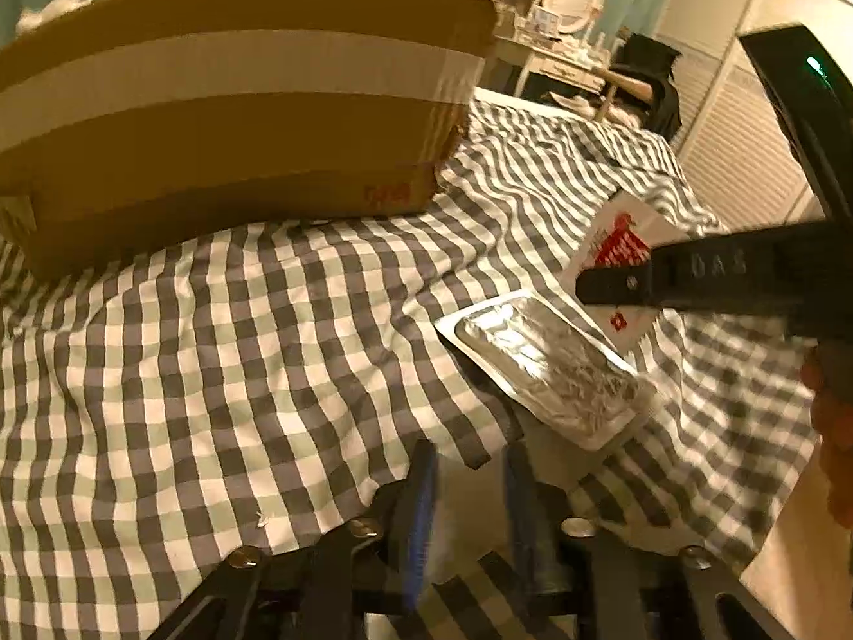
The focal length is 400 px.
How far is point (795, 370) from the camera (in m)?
0.172
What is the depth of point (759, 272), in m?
0.079
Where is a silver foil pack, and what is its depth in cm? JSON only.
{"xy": [572, 381], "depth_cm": 17.9}
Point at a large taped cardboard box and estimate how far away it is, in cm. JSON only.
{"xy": [179, 108], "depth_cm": 10.9}
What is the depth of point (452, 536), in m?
0.127
